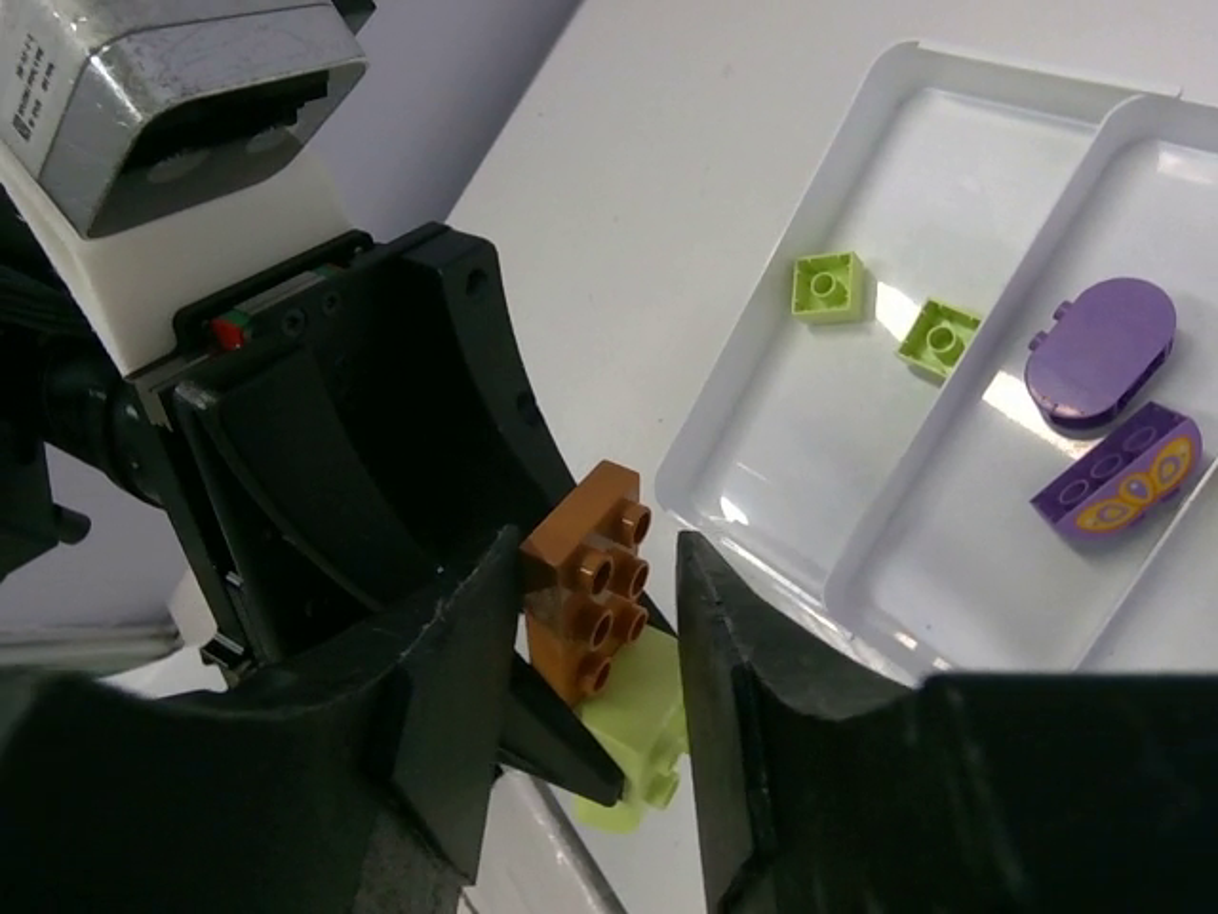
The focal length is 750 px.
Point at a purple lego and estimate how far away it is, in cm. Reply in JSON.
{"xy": [1139, 465], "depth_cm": 28.9}
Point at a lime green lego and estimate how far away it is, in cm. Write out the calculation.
Position in the image: (636, 718)
Opposite edges: (629, 831), (637, 643)
Apparent size = sqrt((637 - 629)**2 + (831 - 643)**2) = 188 px
Actual size ~ 4.5 cm
Distance = focal length * actual size / apparent size = 750 * 4.5 / 188 = 18.0 cm
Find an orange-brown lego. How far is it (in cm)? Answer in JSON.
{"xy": [585, 572], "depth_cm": 14.2}
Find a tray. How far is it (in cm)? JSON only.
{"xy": [948, 162], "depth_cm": 38.4}
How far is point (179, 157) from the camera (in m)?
0.111
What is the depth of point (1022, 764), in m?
0.031
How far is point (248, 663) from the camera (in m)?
0.177
